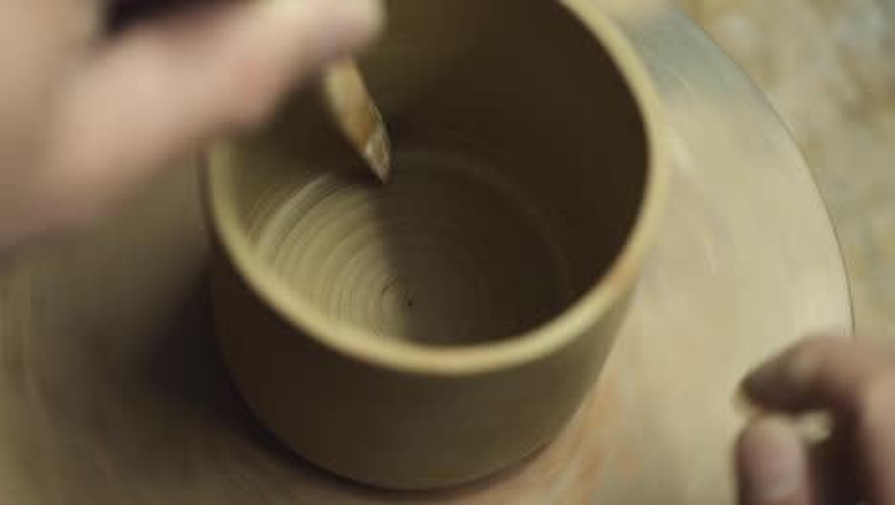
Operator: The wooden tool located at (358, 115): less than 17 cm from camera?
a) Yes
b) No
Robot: b
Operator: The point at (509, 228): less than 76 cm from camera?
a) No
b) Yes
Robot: b
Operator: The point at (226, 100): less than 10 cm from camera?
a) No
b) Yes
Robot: a
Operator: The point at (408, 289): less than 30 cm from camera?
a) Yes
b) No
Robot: b
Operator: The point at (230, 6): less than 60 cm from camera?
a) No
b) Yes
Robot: b
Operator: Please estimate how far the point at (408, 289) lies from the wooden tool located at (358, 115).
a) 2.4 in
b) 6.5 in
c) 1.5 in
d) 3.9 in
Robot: a
